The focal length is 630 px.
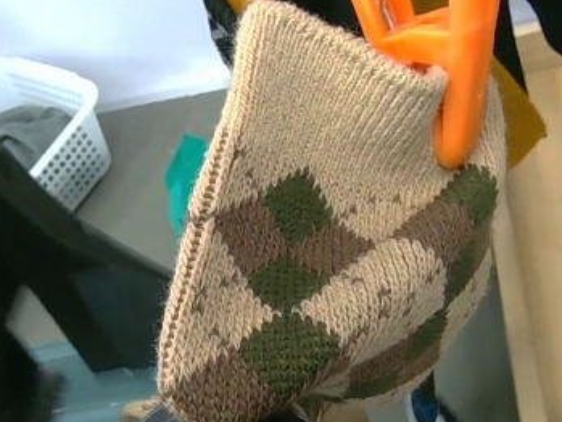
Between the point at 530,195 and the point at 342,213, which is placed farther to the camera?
the point at 530,195

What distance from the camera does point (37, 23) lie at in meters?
0.80

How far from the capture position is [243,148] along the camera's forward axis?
96mm

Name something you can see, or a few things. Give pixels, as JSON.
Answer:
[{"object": "orange clip", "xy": [456, 31]}]

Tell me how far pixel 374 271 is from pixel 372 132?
2.3cm

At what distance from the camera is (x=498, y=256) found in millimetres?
483

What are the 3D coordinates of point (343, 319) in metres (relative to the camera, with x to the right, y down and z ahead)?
(0.010, 0.017, 0.101)

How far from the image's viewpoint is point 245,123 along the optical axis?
9.6 cm

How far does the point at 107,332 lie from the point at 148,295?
0.02 meters

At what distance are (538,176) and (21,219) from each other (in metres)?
0.48

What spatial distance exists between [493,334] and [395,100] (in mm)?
438

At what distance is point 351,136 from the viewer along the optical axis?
105mm

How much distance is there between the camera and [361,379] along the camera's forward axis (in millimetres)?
113

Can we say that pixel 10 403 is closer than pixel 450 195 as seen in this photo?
No

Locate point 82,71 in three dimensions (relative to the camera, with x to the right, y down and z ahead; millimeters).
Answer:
(-267, -186, 856)

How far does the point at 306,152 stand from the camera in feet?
0.34

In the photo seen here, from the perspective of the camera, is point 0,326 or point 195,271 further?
point 0,326

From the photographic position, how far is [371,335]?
0.340 feet
